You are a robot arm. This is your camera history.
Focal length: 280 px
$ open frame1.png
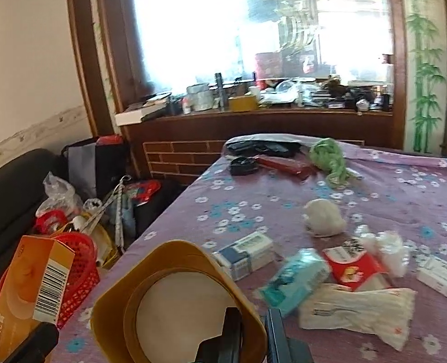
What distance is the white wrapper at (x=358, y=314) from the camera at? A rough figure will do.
231 mm.
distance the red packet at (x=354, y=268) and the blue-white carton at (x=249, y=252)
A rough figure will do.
133 mm.
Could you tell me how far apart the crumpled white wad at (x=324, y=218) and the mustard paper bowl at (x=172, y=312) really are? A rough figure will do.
322 mm.
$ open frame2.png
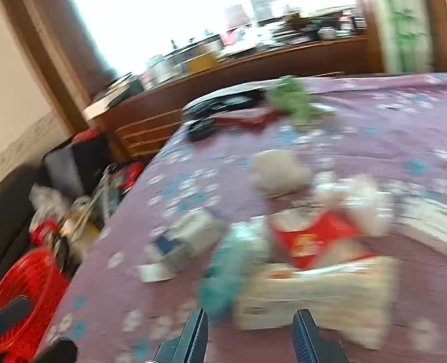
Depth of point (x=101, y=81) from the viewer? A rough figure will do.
1311 mm.
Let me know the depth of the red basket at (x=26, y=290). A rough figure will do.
435 mm.
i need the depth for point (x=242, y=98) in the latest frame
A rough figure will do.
643 mm.
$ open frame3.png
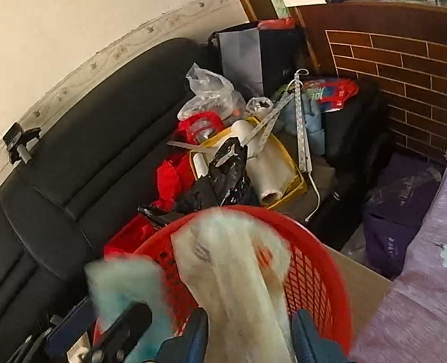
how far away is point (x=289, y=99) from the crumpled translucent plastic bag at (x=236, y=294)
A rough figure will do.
882 mm.
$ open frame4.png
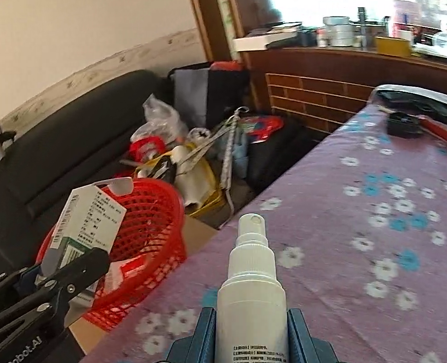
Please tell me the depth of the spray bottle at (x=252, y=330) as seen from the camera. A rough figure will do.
92 mm.
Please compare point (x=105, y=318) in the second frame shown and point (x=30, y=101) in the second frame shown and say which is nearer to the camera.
Point (x=105, y=318) in the second frame shown.
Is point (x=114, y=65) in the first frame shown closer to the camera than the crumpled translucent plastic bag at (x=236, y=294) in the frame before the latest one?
No.
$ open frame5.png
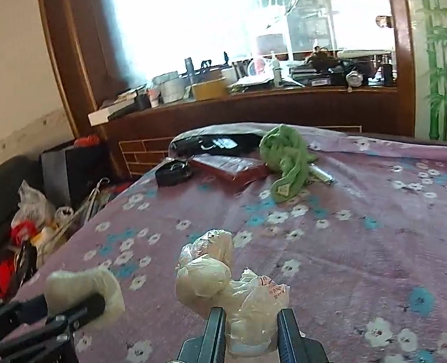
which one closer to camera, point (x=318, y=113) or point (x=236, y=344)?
Point (x=236, y=344).
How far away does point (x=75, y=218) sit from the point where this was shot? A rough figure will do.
1006 mm.
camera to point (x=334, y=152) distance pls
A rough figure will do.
475 mm.
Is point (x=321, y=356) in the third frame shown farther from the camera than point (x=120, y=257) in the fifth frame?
No.
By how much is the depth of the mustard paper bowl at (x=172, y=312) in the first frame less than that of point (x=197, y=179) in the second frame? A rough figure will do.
348 mm.
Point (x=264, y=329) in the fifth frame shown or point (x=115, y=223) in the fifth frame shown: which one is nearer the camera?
Point (x=264, y=329) in the fifth frame shown.
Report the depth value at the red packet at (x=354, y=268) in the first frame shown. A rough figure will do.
293 mm.
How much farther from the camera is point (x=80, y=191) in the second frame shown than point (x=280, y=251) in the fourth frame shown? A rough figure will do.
933 mm.
